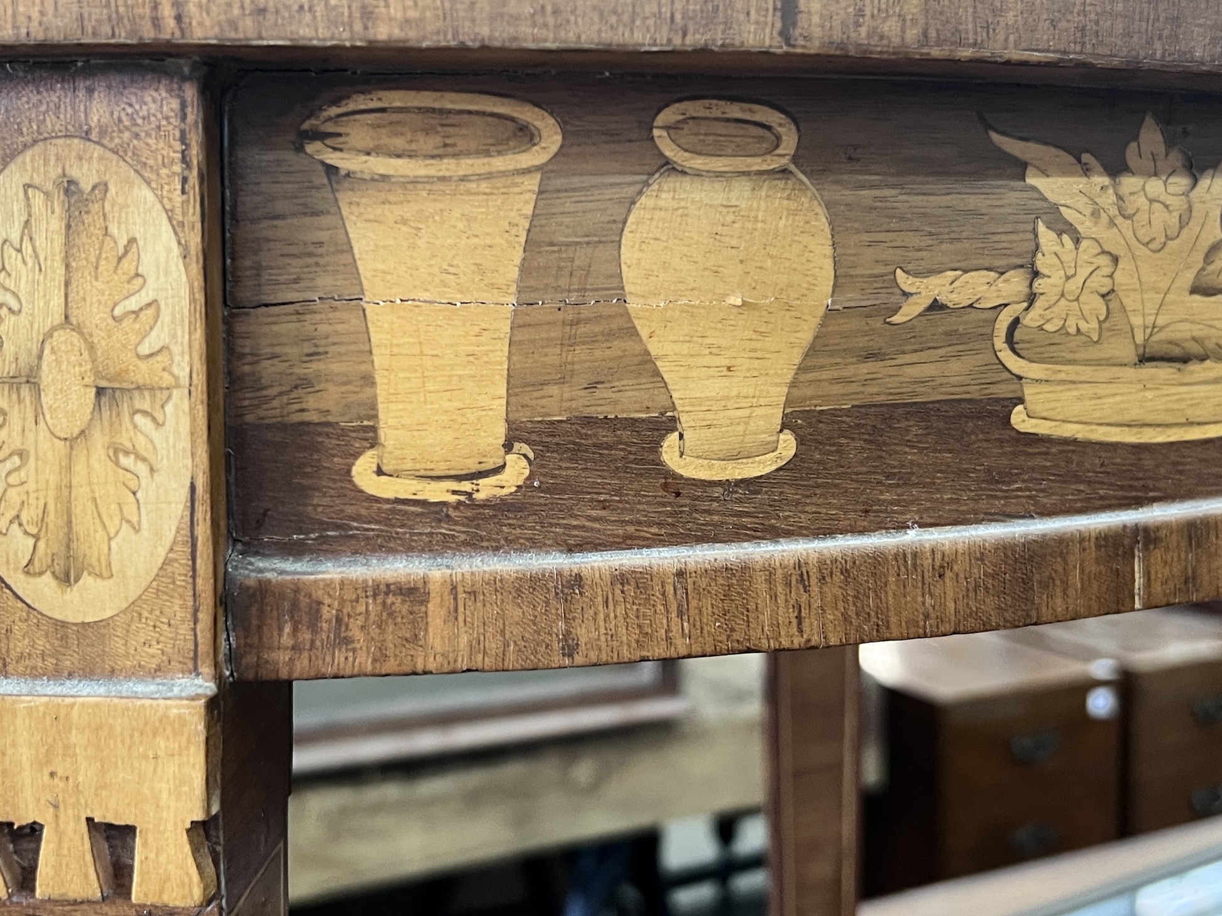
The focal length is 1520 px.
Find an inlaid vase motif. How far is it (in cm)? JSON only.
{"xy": [726, 282], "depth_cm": 24.8}
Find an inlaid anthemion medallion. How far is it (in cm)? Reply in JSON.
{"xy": [71, 379], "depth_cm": 23.0}
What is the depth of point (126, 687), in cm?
23.2
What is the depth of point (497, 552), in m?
0.244
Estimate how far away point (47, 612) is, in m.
0.233
